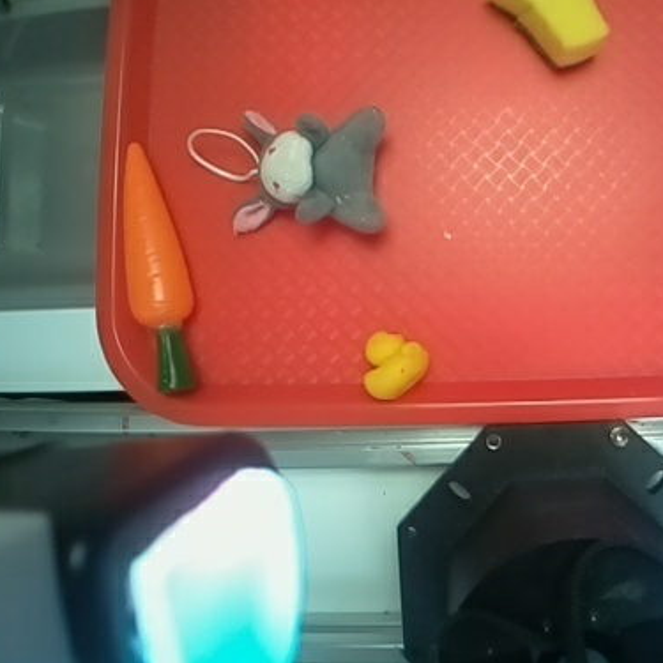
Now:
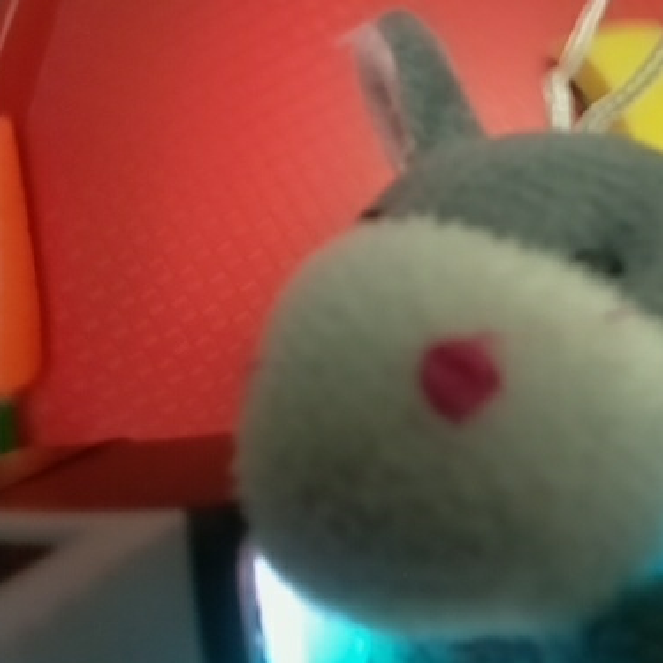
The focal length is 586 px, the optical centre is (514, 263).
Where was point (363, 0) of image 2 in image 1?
[349, 3]
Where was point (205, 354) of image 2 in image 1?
[306, 265]
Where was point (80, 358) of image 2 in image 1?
[220, 293]
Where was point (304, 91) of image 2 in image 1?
[327, 72]
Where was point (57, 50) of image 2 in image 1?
[157, 94]
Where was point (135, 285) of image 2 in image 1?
[247, 232]
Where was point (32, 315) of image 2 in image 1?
[183, 266]
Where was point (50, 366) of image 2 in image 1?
[200, 306]
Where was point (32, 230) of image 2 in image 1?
[169, 216]
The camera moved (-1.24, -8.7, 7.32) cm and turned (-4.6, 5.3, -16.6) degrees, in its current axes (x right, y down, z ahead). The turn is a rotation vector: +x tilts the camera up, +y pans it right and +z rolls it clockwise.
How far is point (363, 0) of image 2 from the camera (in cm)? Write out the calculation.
In image 1: (349, 3)
Lens distortion: small
Corrected for the turn = (349, 3) rotated by (4.6, -5.3, 16.6) degrees = (376, -110)
Shift in y = -110 - 0 = -110 px
Pixels from centre = -110 - 263 = -373 px
Depth = (focal length · move down - pixels from centre · move ahead) / shift = (586 · (-8.7) - (-373) · 7.32) / (-110) = (-5098.2 - (-2730.36)) / (-110) = -2367.84 / (-110) = 21.5 cm
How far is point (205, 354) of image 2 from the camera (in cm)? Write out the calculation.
In image 1: (306, 265)
Lens distortion: small
Corrected for the turn = (306, 265) rotated by (4.6, -5.3, 16.6) degrees = (257, 147)
Shift in y = 147 - 354 = -207 px
Pixels from centre = 147 - 263 = -116 px
Depth = (focal length · move down - pixels from centre · move ahead) / shift = (586 · (-8.7) - (-116) · 7.32) / (-207) = (-5098.2 - (-849.12)) / (-207) = -4249.08 / (-207) = 20.5 cm
